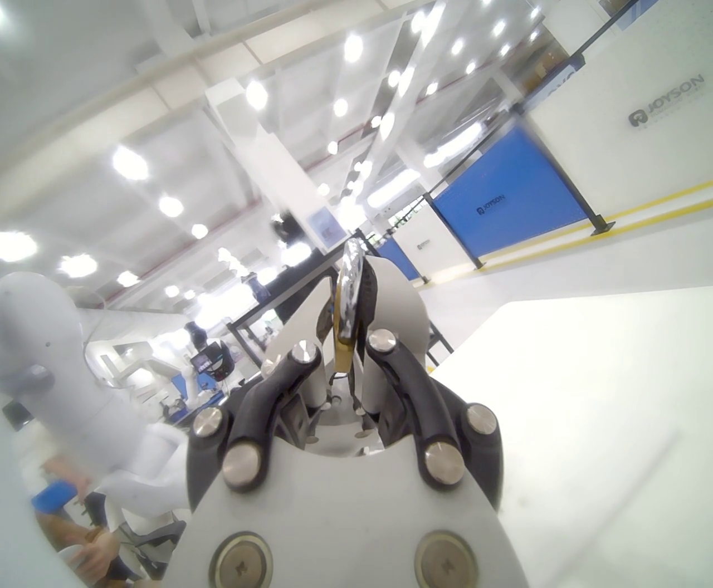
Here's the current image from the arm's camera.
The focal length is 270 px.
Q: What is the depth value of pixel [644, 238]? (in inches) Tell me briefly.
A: In this image, the depth of pixel [644, 238] is roughly 55.5 inches.
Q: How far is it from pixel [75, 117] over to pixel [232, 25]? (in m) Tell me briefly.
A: Pixel [75, 117] and pixel [232, 25] are 1.906 metres apart.
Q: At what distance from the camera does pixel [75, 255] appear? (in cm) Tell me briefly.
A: From where the picture was taken, pixel [75, 255] is about 366.9 centimetres away.
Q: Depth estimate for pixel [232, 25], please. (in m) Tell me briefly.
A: Relative to the camera, pixel [232, 25] sits at a depth of 2.781 metres.
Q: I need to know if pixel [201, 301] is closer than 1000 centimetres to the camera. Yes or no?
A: Yes
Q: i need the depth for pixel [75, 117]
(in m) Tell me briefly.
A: Pixel [75, 117] sits 2.364 metres from the camera.
